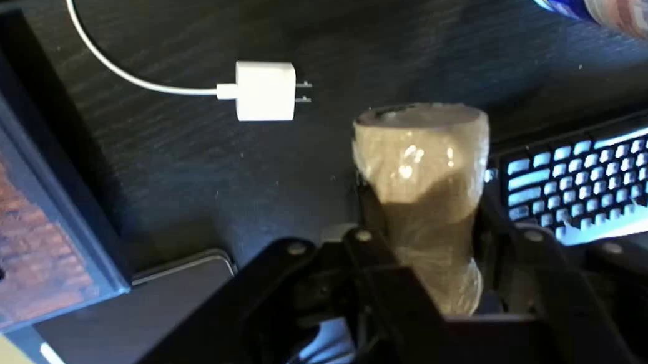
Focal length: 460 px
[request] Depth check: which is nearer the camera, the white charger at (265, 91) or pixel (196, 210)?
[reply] The white charger at (265, 91)
